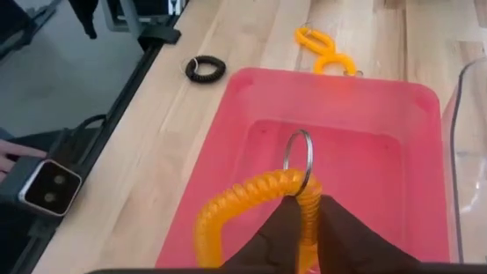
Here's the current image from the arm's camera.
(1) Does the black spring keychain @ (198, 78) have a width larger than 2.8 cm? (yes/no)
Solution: yes
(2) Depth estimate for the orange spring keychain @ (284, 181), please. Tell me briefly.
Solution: 10.0 cm from the camera.
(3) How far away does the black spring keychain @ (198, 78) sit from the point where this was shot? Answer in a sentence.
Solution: The black spring keychain @ (198, 78) sits about 35.8 cm away.
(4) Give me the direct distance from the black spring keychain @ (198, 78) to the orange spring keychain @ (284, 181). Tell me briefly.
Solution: Estimated: 29.9 cm.
